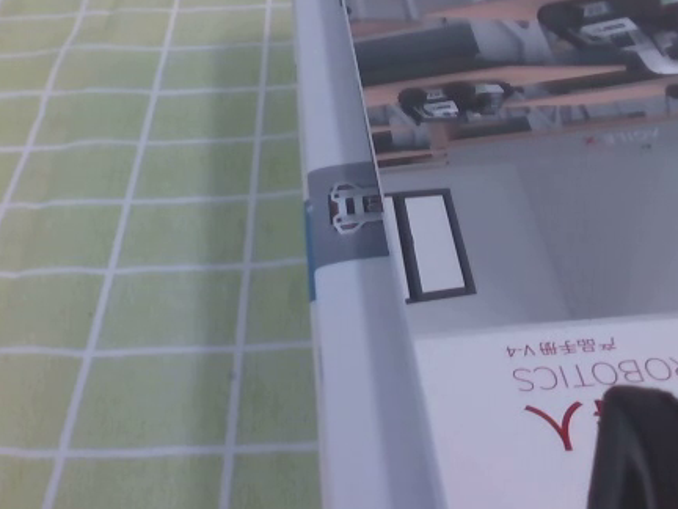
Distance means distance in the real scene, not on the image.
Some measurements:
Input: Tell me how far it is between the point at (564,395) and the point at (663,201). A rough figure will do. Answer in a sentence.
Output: The estimated distance from the point at (663,201) to the point at (564,395) is 8 cm.
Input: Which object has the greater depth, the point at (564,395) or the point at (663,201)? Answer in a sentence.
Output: Of the point at (564,395) and the point at (663,201), the more remote from the camera is the point at (663,201).
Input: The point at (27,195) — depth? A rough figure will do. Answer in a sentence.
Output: The camera depth at the point at (27,195) is 38 cm.
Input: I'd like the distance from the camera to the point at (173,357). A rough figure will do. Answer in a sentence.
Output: The camera sees the point at (173,357) at a depth of 31 cm.
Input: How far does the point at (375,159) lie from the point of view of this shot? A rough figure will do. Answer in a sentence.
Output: The distance from the camera to the point at (375,159) comes out to 27 cm.
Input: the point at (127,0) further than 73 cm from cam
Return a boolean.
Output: False
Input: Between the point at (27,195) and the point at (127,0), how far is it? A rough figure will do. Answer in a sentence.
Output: The distance from the point at (127,0) to the point at (27,195) is 16 cm.
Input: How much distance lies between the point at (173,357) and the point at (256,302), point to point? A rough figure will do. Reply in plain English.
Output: Straight-line distance, the point at (173,357) to the point at (256,302): 3 cm.
